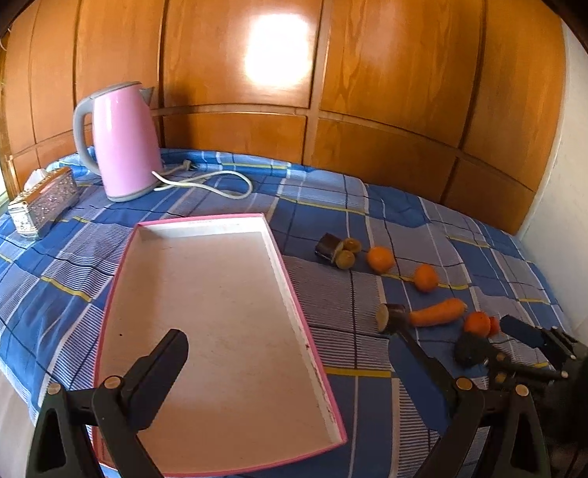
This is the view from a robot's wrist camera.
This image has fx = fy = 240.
Which one's nearer, pixel column 134, row 136 or pixel column 340, row 69? pixel column 134, row 136
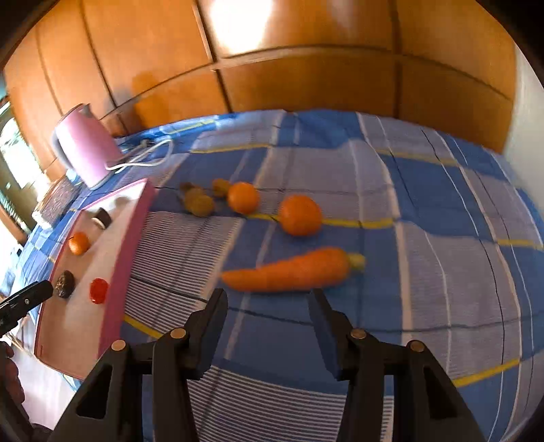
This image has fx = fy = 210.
Which one's nearer, pixel column 324, row 278 or pixel column 335, row 148? pixel column 324, row 278
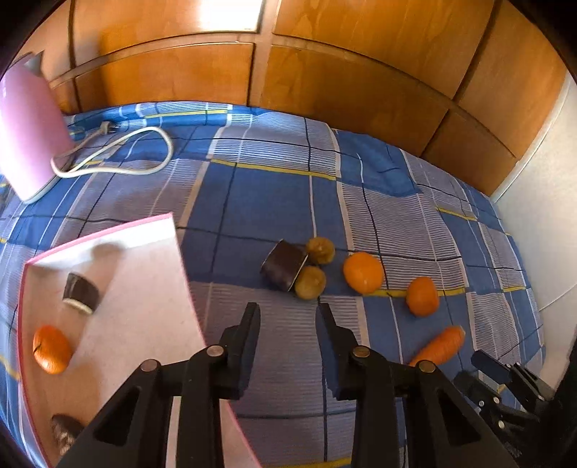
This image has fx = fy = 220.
Which one's nearer, pixel column 377, row 363 or pixel column 214, row 67? pixel column 377, row 363
